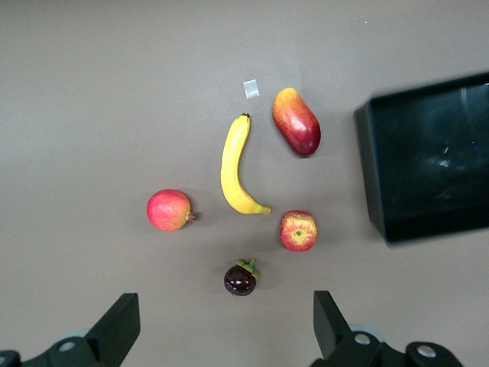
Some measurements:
Work out how far left or right the apple @ (298, 229) is from the claw.
A: right: 98 mm
B: left: 98 mm
Answer:
A
Are you pointing at the banana @ (237, 195) closely enough that the miss is under 30 mm?
A: Yes
B: No
Answer:
A
After going 850 mm forward, am I still short of the banana @ (237, 195)?
A: No
B: Yes
Answer:
A
With respect to the gripper, is the small white tag @ (250, 86) located on the left or on the right?
A: left
B: right
Answer:
B
Along the direction of approach, how far does the small dark fruit @ (240, 278) lie ahead of the tips?
A: 370 mm
B: 835 mm
C: 556 mm
D: 1254 mm
Answer:
A
Robot self-check: advance 700 mm in gripper direction; still short of the small white tag @ (250, 86)?
A: Yes
B: No
Answer:
B
Please estimate how far the apple @ (298, 229) lies ahead of the gripper tips along its pointing axis.
A: 164 mm
B: 723 mm
C: 1517 mm
D: 345 mm
Answer:
D
